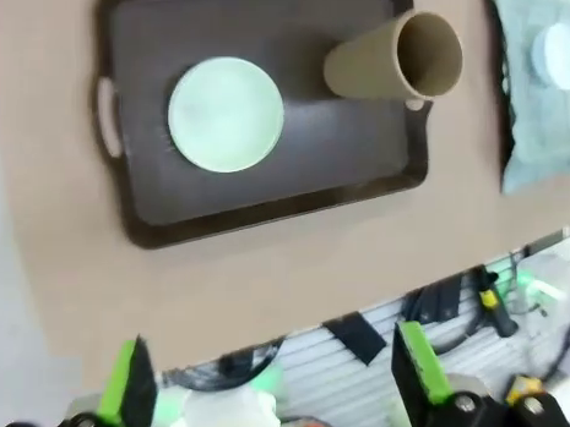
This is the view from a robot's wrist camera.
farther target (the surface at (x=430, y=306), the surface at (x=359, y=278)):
the surface at (x=430, y=306)
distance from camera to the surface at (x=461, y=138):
61.8 centimetres
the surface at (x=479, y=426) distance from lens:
9.0 centimetres
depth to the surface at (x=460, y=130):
61.6 centimetres
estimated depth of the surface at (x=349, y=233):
57.6 centimetres
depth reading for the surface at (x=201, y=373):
64.8 centimetres
